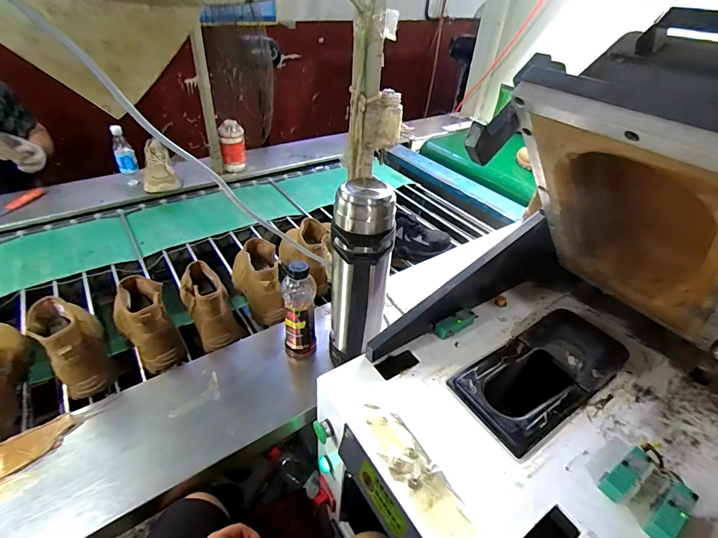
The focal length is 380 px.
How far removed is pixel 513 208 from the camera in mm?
1357

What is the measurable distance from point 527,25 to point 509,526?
214.3cm

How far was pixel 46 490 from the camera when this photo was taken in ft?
1.90

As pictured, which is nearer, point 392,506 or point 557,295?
point 392,506

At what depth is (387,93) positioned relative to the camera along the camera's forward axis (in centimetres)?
64.0

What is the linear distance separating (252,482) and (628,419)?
1025 millimetres

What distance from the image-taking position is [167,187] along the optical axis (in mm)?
1168

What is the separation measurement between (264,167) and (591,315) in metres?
1.19

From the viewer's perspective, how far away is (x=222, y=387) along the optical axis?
73.0 cm

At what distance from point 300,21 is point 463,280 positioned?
2.36 meters

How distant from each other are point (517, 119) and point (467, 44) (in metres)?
2.30

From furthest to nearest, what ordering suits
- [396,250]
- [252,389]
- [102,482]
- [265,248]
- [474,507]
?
[396,250] → [265,248] → [252,389] → [102,482] → [474,507]

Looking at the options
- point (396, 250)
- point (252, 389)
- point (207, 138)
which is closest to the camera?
point (252, 389)

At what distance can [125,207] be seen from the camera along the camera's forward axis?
110.3 centimetres

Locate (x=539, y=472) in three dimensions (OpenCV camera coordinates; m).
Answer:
(0.247, 0.279, 0.518)

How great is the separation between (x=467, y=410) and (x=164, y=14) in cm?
65.2

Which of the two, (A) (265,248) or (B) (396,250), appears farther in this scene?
(B) (396,250)

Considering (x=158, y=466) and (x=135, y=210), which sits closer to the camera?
(x=158, y=466)

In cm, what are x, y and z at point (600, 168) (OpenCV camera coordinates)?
(33.1, -13.7, 51.6)

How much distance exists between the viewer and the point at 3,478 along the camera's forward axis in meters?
0.58

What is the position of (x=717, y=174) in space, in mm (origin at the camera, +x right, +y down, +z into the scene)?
(299, -79, 314)

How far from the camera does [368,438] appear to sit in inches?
21.41

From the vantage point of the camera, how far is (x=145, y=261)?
1.06 m
